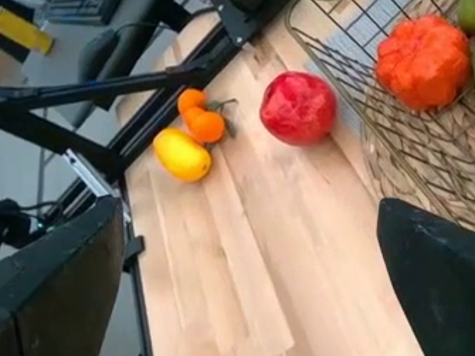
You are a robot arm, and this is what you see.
Pulling the orange fruit at x=424, y=60 to centre it in the picture: is the trailing edge its right or left side?
=> Right.
To centre the orange fruit at x=424, y=60 by extending the frame, which side should I extend, left or right?
=> Right.
